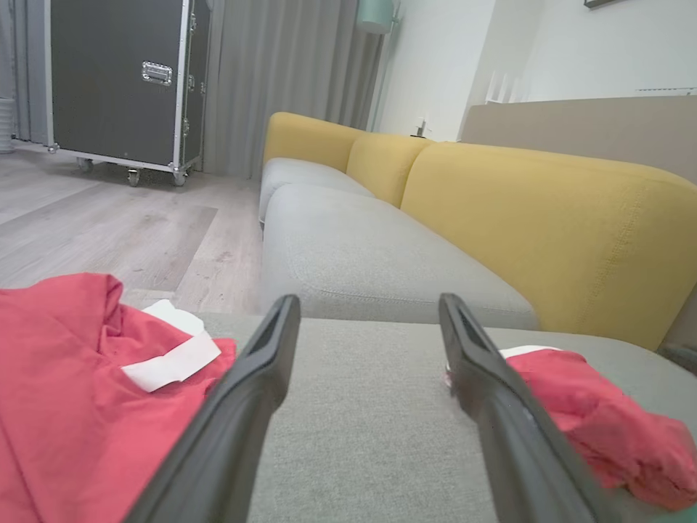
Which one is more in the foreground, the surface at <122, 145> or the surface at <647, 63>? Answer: The surface at <647, 63>.
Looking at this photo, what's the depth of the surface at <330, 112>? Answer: About 3.47 metres.
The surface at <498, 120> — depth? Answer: About 1.58 metres.
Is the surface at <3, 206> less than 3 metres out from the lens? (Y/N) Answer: Y.
